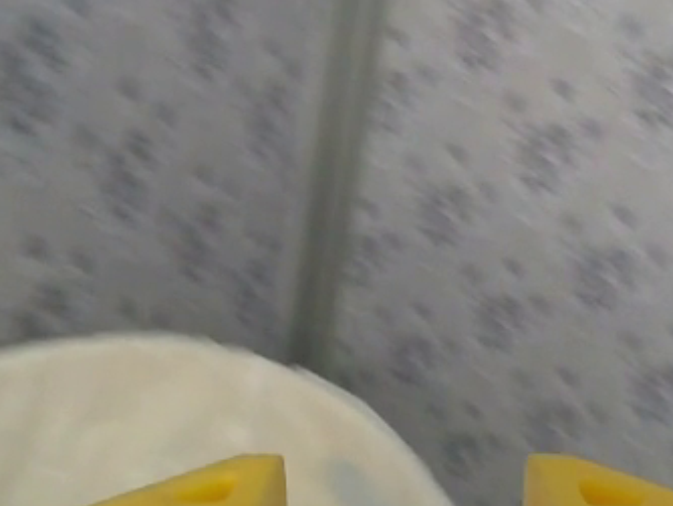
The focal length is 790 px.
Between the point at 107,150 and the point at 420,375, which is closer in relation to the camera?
the point at 107,150

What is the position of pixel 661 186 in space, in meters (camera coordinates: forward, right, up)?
(0.459, 0.195, 0.040)

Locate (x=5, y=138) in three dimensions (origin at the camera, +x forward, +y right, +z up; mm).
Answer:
(335, -137, 48)

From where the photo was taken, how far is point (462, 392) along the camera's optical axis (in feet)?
1.97

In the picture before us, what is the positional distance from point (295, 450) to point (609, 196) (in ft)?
0.81

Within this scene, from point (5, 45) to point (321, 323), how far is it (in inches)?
14.53

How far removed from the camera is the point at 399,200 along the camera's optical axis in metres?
0.56

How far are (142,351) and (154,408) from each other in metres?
0.03

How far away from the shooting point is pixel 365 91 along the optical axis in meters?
0.54

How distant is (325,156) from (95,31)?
227 mm

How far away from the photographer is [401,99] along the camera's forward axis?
1.746 feet

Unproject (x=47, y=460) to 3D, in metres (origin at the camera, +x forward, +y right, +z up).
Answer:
(0.387, -0.135, -0.097)

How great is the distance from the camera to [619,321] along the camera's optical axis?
0.51 meters

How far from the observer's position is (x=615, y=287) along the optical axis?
0.50m

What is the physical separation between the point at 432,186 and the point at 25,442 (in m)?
0.30

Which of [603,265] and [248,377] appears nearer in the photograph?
[248,377]

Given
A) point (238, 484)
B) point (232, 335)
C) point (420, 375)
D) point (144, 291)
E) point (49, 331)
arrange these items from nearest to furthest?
point (238, 484), point (49, 331), point (144, 291), point (232, 335), point (420, 375)

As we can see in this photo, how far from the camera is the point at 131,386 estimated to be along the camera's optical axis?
38.8cm

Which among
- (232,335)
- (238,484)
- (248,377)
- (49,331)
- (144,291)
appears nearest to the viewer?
(238,484)

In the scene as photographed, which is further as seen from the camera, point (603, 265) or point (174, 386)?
point (603, 265)

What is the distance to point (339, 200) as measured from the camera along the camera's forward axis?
1.901 ft

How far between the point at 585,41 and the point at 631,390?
9.22 inches

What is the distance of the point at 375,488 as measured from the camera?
13.80 inches
